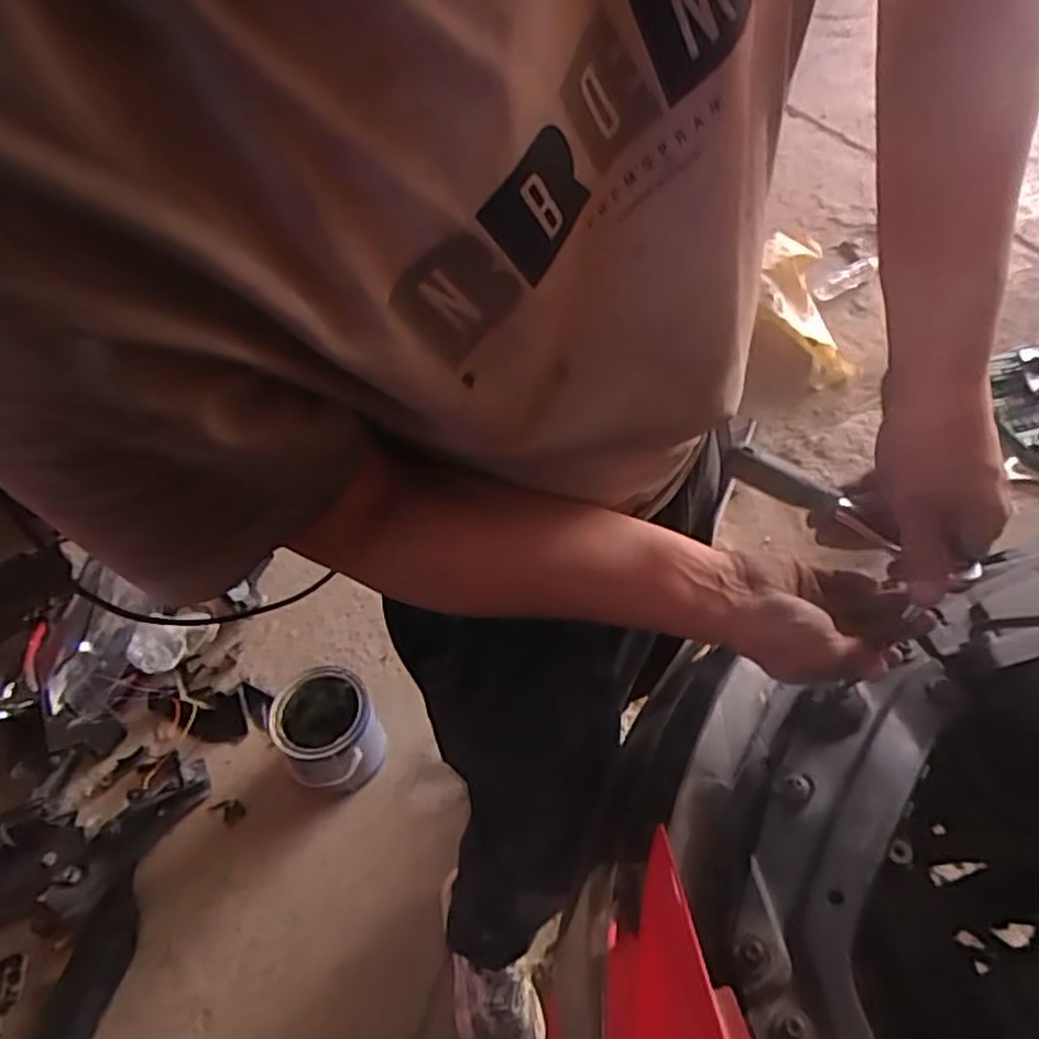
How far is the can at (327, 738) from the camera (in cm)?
122.8
